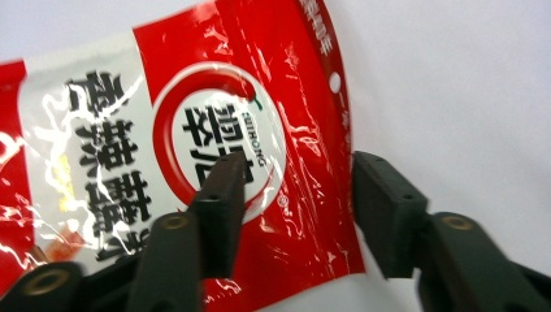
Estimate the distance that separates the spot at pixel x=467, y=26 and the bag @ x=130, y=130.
0.186 meters

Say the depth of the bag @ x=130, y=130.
0.140 meters

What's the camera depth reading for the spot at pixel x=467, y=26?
0.152 meters

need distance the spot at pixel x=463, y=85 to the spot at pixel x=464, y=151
0.036 meters

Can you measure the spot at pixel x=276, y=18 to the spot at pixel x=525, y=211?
0.151 meters

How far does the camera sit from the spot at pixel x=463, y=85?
0.145 meters

